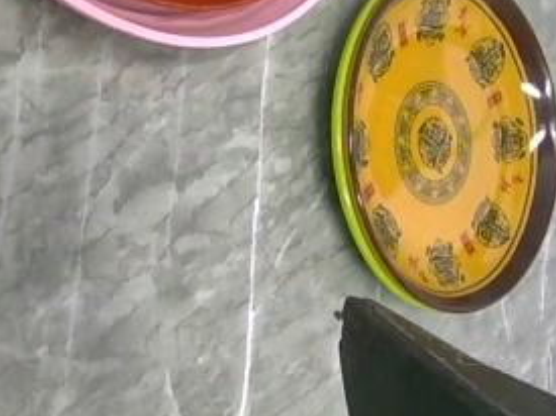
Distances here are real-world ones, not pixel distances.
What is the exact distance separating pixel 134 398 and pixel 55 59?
117 mm

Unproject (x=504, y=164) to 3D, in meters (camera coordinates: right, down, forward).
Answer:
(0.107, -0.021, 0.406)

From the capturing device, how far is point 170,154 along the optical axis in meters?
0.278

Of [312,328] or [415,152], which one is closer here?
[312,328]

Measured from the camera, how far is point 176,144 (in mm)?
280

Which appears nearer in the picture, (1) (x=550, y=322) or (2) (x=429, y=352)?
(2) (x=429, y=352)

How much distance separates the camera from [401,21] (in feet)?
1.156

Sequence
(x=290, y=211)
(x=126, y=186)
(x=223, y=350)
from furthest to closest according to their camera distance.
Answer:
(x=290, y=211) > (x=223, y=350) > (x=126, y=186)

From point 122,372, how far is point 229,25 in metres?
0.122

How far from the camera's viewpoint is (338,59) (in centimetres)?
34.1

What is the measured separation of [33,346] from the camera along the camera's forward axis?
0.784 ft

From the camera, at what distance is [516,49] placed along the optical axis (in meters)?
0.400

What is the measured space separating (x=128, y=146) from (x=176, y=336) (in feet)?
0.228

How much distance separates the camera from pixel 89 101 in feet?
0.834

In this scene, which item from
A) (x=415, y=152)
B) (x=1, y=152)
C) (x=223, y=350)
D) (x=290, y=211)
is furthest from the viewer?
(x=415, y=152)

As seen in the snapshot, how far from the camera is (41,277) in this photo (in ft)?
0.790

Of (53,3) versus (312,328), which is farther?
(312,328)

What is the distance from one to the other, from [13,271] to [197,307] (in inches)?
2.96

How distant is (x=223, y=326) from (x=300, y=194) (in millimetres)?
64

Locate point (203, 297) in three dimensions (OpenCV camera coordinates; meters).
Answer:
(-0.028, 0.033, 0.288)

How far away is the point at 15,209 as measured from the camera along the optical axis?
0.235 meters

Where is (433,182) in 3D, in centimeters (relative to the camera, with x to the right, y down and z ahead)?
(6.8, -1.1, 37.1)

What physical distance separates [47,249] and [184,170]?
0.202 feet
